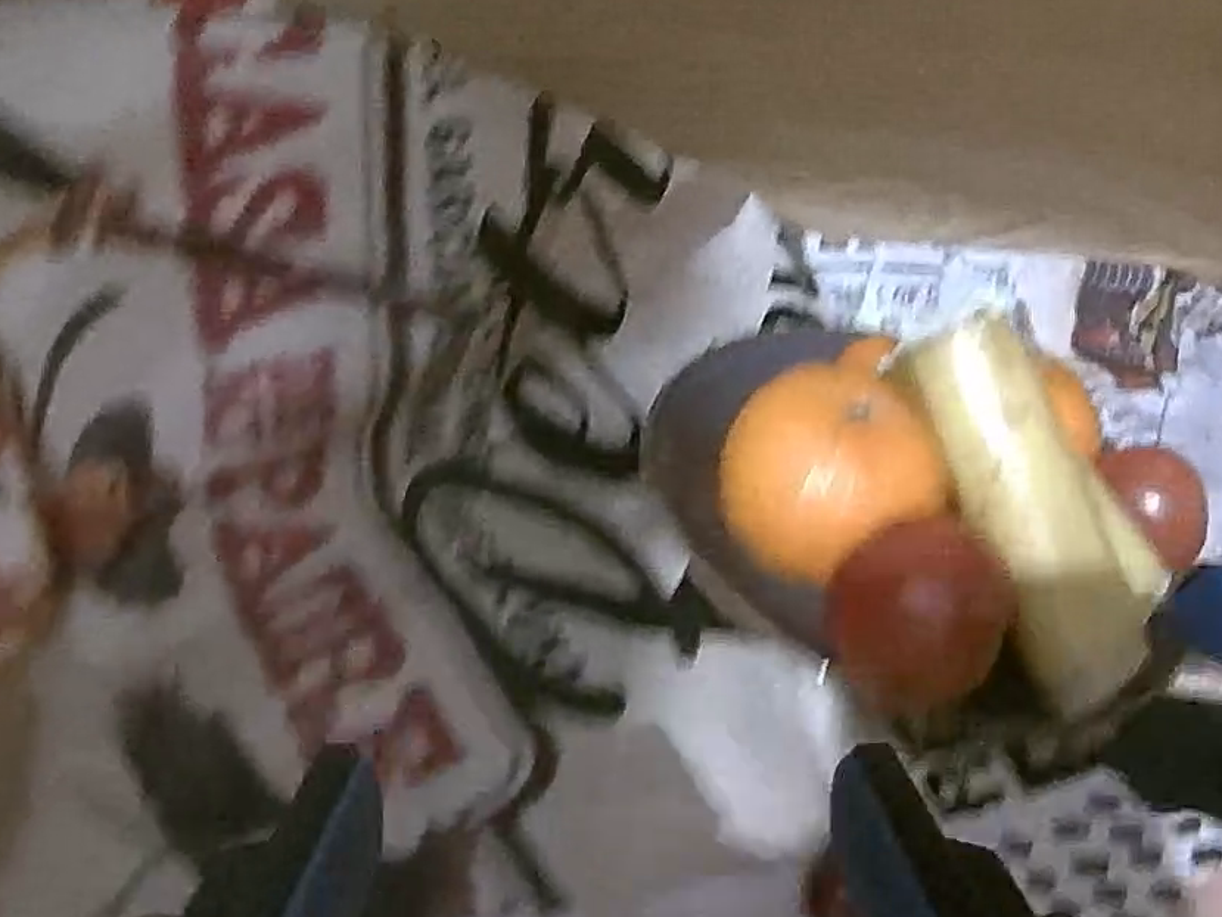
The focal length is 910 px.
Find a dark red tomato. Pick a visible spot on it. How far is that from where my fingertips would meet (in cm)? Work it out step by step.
Where the fingertips would meet: at (608, 764), depth ≈ 13.1 cm
Dark red tomato: at (916, 612), depth ≈ 18.9 cm
Forward = object depth - fingertip depth = 18.9 - 13.1 = 5.8 cm
Right of the fingertips ≈ 6.7 cm
Down from the fingertips ≈ -1.6 cm
Straight-line distance = sqrt(forward^2 + right^2 + down^2) = sqrt(5.8^2 + 6.7^2 + (-1.6)^2) = 9.0 cm
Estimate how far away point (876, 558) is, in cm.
19.7
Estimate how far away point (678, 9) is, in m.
0.306
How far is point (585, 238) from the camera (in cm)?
27.3
